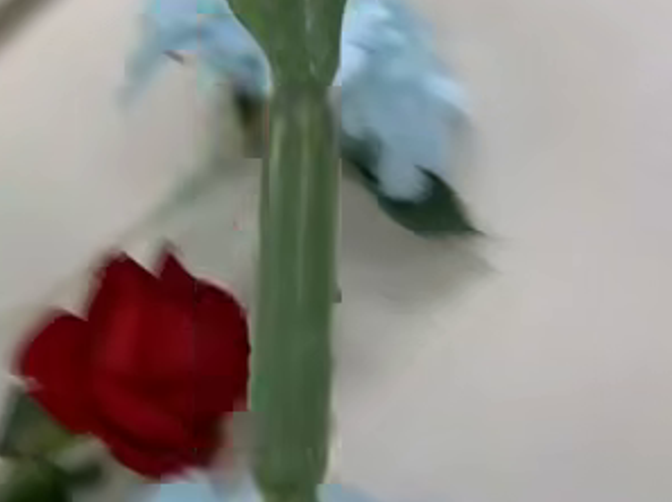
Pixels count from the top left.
**Question:** Sliding the red flower near <159, 374> straight sideways out of the frame, which way is the longer trip, left or right?
1) right 2) left
**Answer:** 1

**Question:** If fog creeps into the image from the bottom edge, which of the red flower near <159, 374> or the blue flower near <394, 91> is swallowed first?
1) the blue flower 2) the red flower
**Answer:** 2

**Question:** Gust hitting the red flower near <159, 374> on its centre-facing side: would it move left or right in the photo?
1) right 2) left
**Answer:** 2

